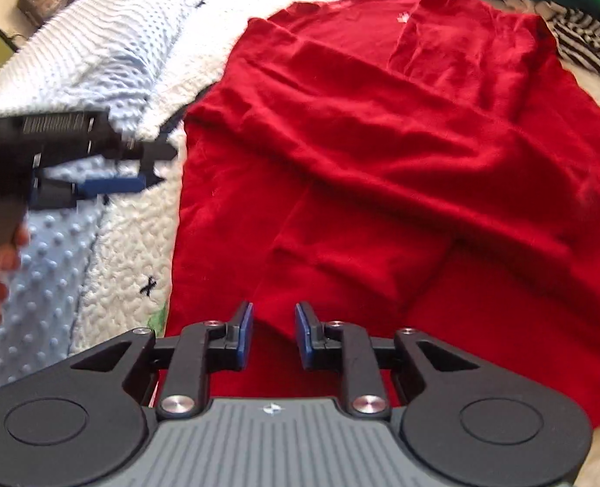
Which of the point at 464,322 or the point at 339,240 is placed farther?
the point at 339,240

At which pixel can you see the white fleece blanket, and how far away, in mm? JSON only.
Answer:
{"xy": [128, 263], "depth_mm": 282}

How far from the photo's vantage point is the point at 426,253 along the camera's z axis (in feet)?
0.556

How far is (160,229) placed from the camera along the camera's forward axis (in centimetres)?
28.5

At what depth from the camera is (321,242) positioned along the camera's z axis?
0.199 meters

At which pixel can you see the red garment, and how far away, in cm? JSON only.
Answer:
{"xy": [394, 145], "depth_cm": 20.4}

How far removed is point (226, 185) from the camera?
9.92 inches

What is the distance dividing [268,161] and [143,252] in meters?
0.148

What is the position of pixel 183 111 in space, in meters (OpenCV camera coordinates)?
(-0.144, -0.166, 0.362)

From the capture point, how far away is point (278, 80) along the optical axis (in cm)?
29.5

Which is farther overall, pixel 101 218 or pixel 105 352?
pixel 101 218

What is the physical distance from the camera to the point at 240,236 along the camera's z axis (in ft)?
0.737

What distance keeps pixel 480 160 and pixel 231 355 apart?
17.3cm

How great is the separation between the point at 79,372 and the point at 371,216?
0.173 m

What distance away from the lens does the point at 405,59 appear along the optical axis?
25.5 centimetres

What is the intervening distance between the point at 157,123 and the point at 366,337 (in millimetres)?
394

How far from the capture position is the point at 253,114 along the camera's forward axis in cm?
25.9

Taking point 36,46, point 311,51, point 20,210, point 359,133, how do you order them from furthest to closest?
1. point 36,46
2. point 311,51
3. point 359,133
4. point 20,210

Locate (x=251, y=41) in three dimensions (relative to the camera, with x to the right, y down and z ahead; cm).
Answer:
(-5.7, -25.7, 34.8)
